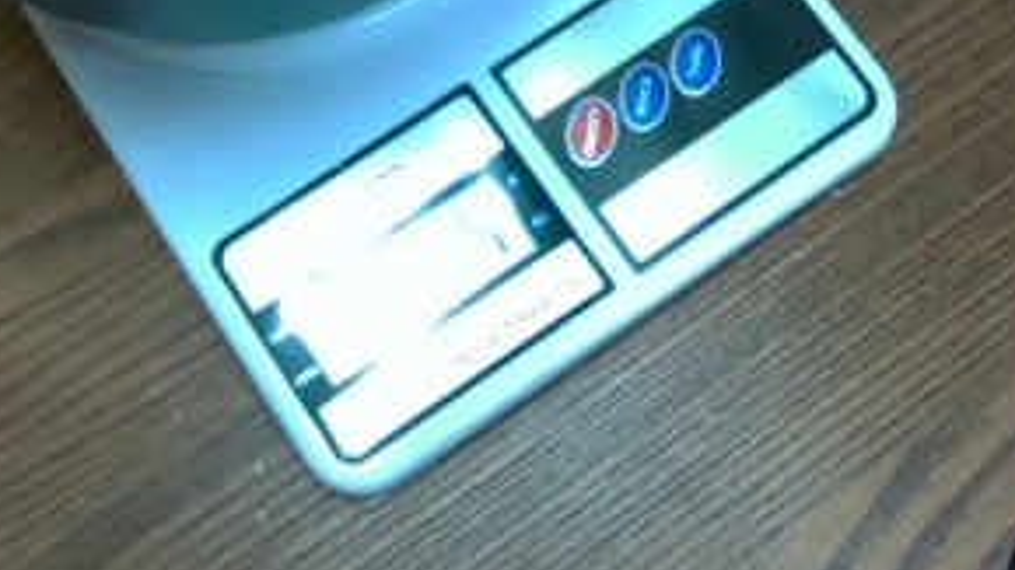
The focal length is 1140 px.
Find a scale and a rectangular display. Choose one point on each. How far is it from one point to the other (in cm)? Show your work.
Scale: at (442, 180), depth: about 24.9 cm
Rectangular display: at (414, 267), depth: about 24.4 cm
Difference in the image plane: about 2.0 cm
Depth difference = 24.9 - 24.4 = 0.5 cm
Distance = sqrt(difference in the image plane^2 + depth difference^2) = sqrt(2.0^2 + 0.5^2) = 2.1 cm
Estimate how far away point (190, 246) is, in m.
0.25
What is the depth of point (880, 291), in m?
0.25
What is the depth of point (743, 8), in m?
0.26
